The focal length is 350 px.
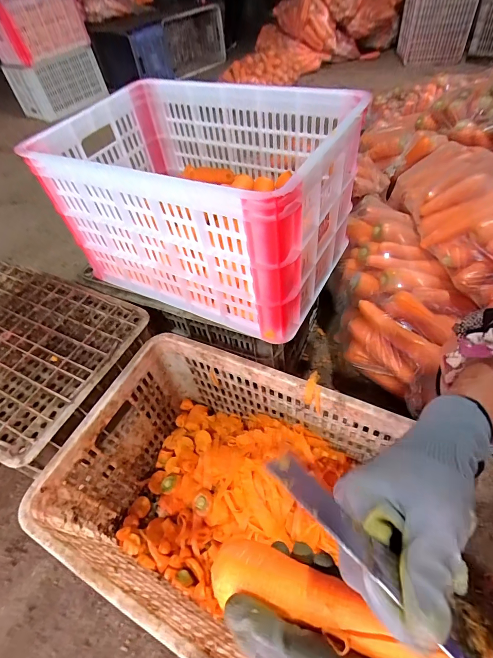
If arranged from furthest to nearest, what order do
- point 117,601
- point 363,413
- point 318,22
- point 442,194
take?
point 318,22
point 442,194
point 363,413
point 117,601

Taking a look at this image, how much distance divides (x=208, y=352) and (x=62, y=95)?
2.08 m

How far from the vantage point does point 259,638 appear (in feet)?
0.79

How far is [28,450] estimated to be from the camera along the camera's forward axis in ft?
1.75

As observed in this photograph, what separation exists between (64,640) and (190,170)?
36.32 inches

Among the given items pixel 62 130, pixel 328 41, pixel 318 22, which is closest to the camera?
pixel 62 130

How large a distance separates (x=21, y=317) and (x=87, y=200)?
299mm

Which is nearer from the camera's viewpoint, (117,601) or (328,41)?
(117,601)

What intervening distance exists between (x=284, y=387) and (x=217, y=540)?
0.29 meters

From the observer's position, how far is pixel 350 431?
57.0 centimetres

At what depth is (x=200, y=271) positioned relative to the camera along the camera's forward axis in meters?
0.58

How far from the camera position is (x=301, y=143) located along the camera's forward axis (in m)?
0.68

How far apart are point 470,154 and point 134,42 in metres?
1.81

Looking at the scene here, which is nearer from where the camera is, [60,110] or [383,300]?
[383,300]

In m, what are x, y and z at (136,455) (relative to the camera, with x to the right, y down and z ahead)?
(-0.216, 0.248, 0.677)

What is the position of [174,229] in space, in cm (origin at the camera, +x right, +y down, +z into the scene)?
(-11.1, -15.3, 53.3)

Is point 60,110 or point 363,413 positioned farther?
point 60,110

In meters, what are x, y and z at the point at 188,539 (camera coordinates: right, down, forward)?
(-0.106, 0.385, 0.633)

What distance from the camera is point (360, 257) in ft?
2.62

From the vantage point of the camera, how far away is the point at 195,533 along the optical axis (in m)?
0.63

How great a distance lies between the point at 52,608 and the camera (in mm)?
623

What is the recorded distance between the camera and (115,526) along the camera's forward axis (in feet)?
2.22

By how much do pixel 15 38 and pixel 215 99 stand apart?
1.73 meters
